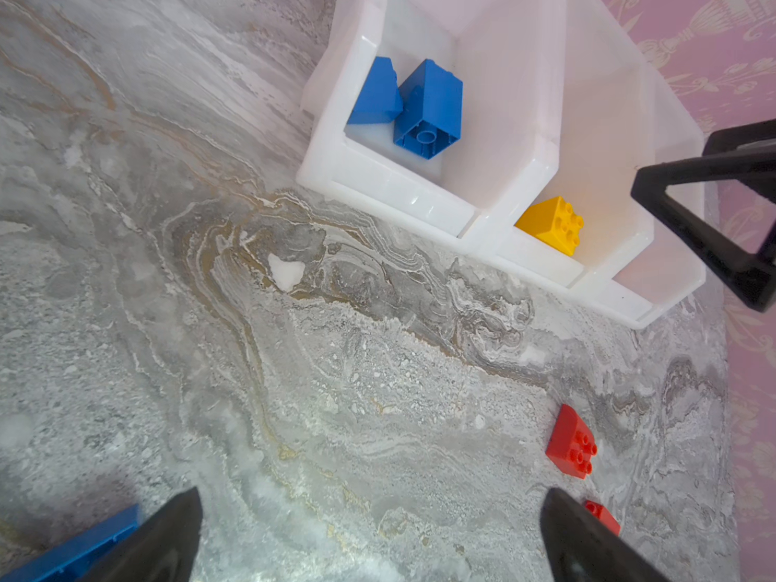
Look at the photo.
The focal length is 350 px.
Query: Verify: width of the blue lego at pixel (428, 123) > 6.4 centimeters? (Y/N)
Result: N.
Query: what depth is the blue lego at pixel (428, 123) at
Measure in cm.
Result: The blue lego at pixel (428, 123) sits about 21.6 centimeters away.
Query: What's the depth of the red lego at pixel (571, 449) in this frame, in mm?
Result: 296 millimeters.
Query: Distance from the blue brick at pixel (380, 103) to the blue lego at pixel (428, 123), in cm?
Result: Roughly 3.2 centimeters in a straight line.
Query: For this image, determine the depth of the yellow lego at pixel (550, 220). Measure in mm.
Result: It's 266 millimeters away.
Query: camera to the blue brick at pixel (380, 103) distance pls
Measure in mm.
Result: 215 millimeters, roughly.
